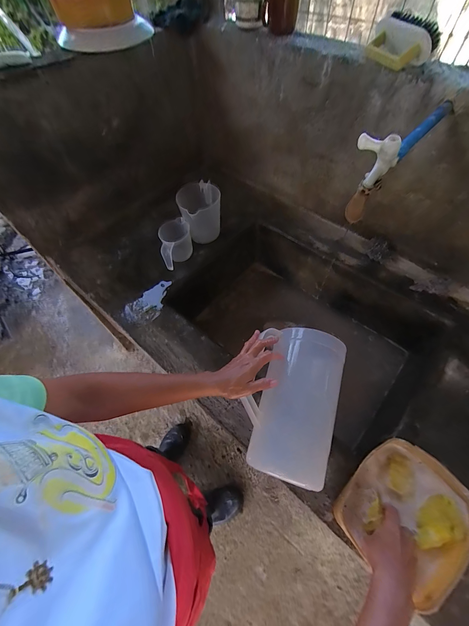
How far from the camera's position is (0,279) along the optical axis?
1664 mm

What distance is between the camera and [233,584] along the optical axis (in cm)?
92.1

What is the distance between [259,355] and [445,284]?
22.07 inches

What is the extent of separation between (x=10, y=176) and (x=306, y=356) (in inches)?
31.97

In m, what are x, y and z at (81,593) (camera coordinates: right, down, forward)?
(-0.103, 0.188, 0.175)

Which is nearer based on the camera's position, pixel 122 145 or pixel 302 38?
pixel 302 38

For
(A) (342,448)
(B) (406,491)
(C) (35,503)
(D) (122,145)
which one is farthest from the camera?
(D) (122,145)

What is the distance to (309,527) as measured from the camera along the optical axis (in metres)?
1.00

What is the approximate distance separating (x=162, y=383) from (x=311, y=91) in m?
0.76

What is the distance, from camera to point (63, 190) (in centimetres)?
72.3

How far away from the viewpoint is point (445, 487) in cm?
45.0

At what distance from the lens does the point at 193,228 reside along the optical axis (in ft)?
2.45

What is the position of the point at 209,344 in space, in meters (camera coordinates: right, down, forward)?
(-0.062, 0.078, 0.649)

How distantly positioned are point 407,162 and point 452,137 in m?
0.09

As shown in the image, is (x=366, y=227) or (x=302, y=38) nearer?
(x=302, y=38)

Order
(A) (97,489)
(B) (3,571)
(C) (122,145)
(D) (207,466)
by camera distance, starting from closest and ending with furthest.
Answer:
(B) (3,571)
(A) (97,489)
(C) (122,145)
(D) (207,466)

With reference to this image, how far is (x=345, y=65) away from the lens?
0.56 meters

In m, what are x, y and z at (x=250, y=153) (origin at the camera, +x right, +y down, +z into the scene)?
(0.054, -0.541, 0.885)

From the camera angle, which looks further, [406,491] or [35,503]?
[406,491]

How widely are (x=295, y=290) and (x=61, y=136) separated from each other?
801 millimetres

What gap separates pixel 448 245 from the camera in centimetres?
65.3

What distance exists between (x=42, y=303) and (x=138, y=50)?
145.5cm

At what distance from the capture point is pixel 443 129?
0.53 meters
